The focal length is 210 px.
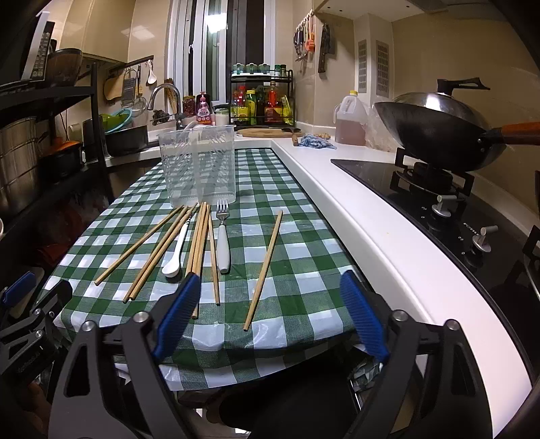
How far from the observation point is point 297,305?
8.09 inches

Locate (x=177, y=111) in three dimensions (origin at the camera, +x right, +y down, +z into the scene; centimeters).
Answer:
(-59.0, -69.5, 109.6)

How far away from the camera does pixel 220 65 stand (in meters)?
1.15

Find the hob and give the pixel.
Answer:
[469,231]

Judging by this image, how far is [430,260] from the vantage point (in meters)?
0.17

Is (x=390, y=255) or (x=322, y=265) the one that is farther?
(x=322, y=265)

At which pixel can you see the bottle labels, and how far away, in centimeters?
(273, 114), 116.2 centimeters

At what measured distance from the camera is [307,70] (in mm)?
889

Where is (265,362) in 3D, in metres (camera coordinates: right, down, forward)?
(-0.005, 0.154, 0.187)

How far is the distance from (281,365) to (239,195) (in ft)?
1.14

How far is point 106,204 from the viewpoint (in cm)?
81.5

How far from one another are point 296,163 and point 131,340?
476mm

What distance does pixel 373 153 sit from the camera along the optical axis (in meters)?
0.69

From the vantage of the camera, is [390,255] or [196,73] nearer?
[390,255]

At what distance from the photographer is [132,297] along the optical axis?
0.19 metres

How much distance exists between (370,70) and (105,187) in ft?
4.56

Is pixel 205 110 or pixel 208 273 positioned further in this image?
pixel 205 110

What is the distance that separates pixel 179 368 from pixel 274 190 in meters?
0.40

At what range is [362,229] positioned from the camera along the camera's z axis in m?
0.23
